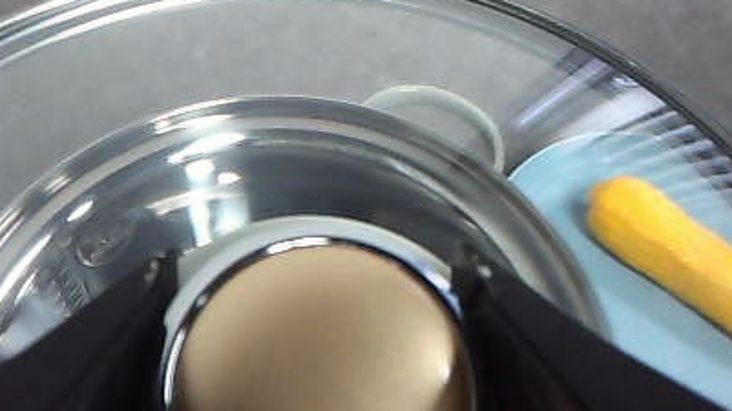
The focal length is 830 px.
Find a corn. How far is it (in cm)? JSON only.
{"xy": [705, 267], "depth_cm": 42.3}
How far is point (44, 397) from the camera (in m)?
0.086
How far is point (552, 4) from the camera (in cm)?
59.7
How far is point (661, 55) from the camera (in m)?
0.563
